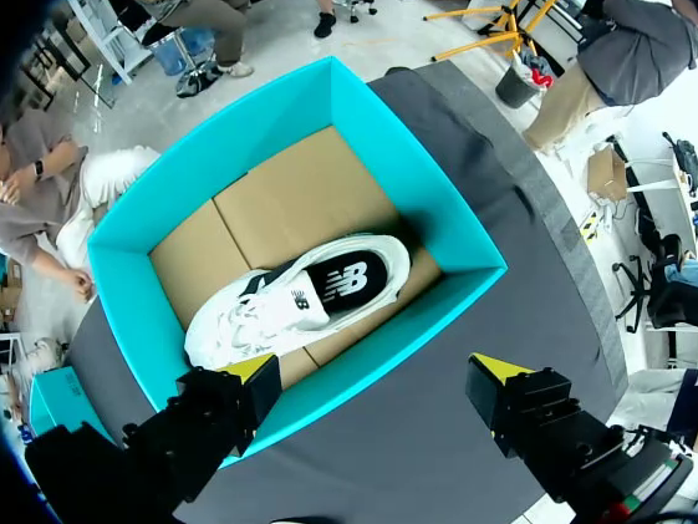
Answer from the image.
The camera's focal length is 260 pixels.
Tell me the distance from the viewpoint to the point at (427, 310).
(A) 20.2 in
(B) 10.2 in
(B)

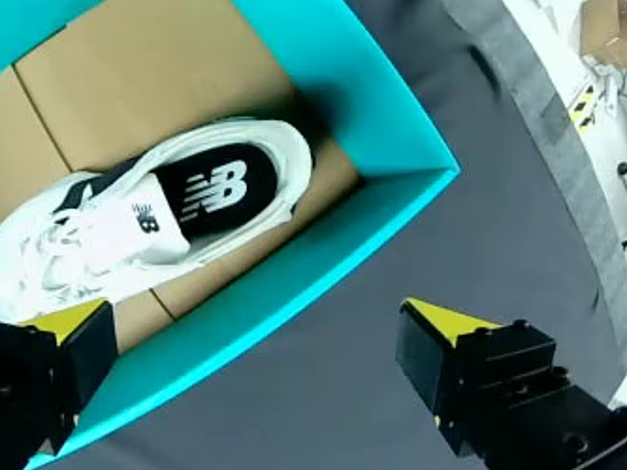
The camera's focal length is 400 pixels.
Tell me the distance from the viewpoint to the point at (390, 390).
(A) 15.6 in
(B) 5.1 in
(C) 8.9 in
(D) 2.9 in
(A)

